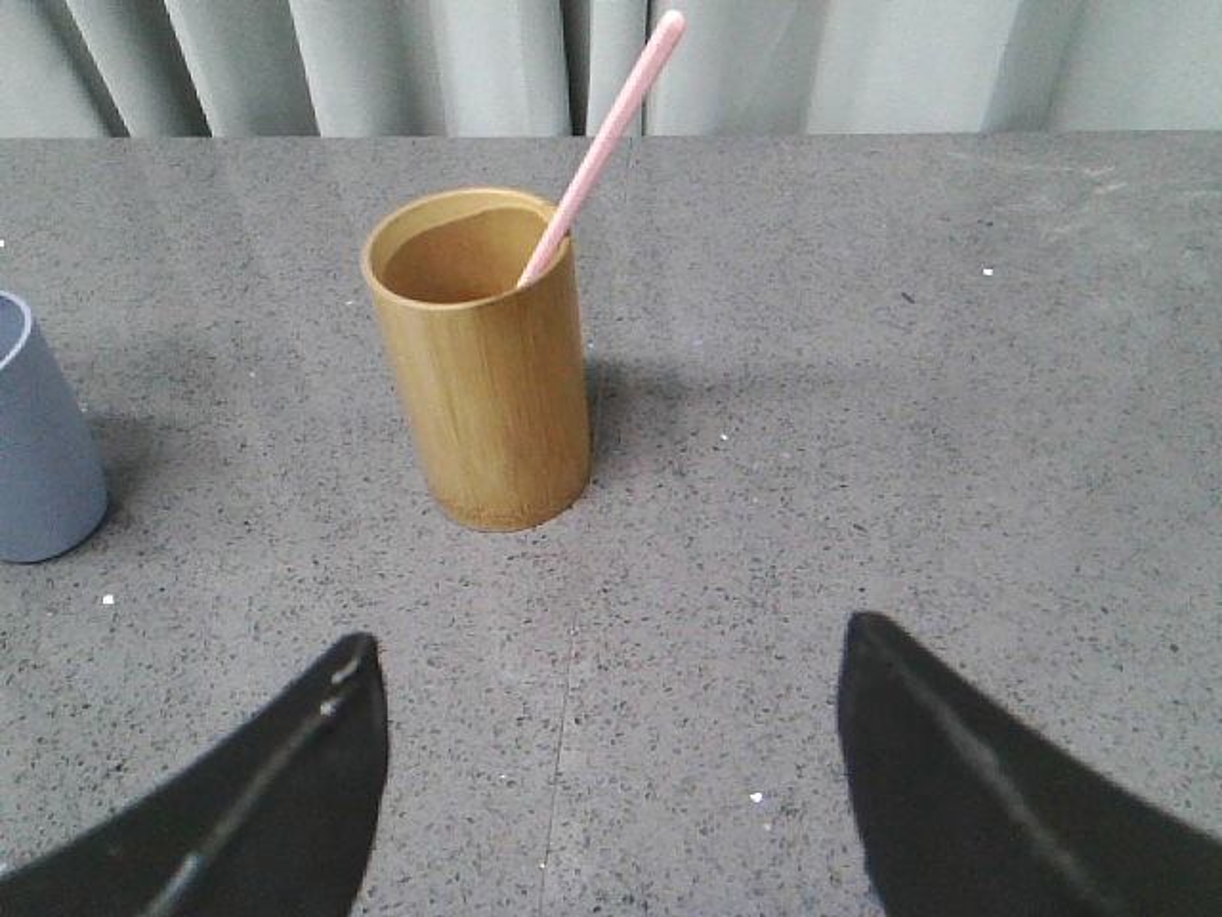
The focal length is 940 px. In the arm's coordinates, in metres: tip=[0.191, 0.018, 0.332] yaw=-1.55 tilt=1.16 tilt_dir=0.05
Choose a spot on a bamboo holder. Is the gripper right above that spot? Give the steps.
Bamboo holder: at (485, 352)
Spot straight below the gripper: below the picture
Offset right in the picture ≈ -0.058 m
Offset up in the picture ≈ 0.208 m
Picture right, in the arm's axes = (cos(yaw), sin(yaw)) = (cos(-1.55), sin(-1.55)) = (0.021, -1.000)
Picture up, in the arm's axes = (-sin(yaw), cos(yaw)) = (1.000, 0.021)
Move = offset right × picture right + offset up × picture up = -0.058 × (0.021, -1.000) + 0.208 × (1.000, 0.021) = (0.207, 0.062) m
Goal = tip + move = (0.191, 0.018) + (0.207, 0.062) = (0.398, 0.080) m
Distance to move = √(0.207² + 0.062²) = 0.216 m
Lined up (within 0.02 m)? 0.216 ≥ 0.02, so no
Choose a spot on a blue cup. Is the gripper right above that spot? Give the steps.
Blue cup: at (52, 486)
Spot straight below the gripper: below the picture
Offset right in the picture ≈ -0.255 m
Offset up in the picture ≈ 0.212 m
Picture right, in the arm's axes = (cos(yaw), sin(yaw)) = (cos(-1.55), sin(-1.55)) = (0.021, -1.000)
Picture up, in the arm's axes = (-sin(yaw), cos(yaw)) = (1.000, 0.021)
Move = offset right × picture right + offset up × picture up = -0.255 × (0.021, -1.000) + 0.212 × (1.000, 0.021) = (0.207, 0.259) m
Goal = tip + move = (0.191, 0.018) + (0.207, 0.259) = (0.398, 0.277) m
Distance to move = √(0.207² + 0.259²) = 0.332 m
Lined up (within 0.02 m)? 0.332 ≥ 0.02, so no
